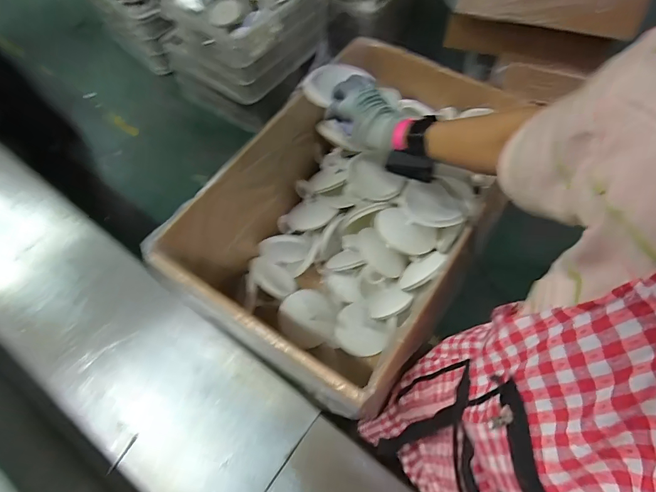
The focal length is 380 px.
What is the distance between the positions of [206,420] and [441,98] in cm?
75.4

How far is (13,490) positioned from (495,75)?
65.34 inches

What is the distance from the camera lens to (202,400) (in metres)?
0.629

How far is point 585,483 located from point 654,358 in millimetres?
97

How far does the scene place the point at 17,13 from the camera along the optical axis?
1726 millimetres

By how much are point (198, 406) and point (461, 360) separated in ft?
1.399

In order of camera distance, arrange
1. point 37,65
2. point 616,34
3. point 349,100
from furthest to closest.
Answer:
point 37,65 → point 616,34 → point 349,100

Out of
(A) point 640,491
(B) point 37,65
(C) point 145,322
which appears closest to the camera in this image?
(A) point 640,491

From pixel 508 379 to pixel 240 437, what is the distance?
470 millimetres

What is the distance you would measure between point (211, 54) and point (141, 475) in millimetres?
1266

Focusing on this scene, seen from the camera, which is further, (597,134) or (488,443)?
(488,443)

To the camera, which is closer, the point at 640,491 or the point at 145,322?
the point at 640,491

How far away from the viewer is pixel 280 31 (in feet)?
4.586

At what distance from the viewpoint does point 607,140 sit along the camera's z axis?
22.2cm

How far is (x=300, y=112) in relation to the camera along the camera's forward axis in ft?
2.693

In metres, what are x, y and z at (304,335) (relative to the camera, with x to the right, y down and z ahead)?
(-0.051, 0.194, 0.830)

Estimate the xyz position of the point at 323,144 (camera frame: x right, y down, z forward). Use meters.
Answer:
(-0.009, -0.230, 0.867)

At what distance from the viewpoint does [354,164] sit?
83.0 cm

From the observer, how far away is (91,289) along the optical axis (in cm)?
71.2

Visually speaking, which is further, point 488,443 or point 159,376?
point 159,376

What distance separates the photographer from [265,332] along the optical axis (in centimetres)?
51.2

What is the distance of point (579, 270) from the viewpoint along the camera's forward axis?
0.245m

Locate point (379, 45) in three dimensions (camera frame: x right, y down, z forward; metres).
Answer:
(0.106, -0.411, 0.785)
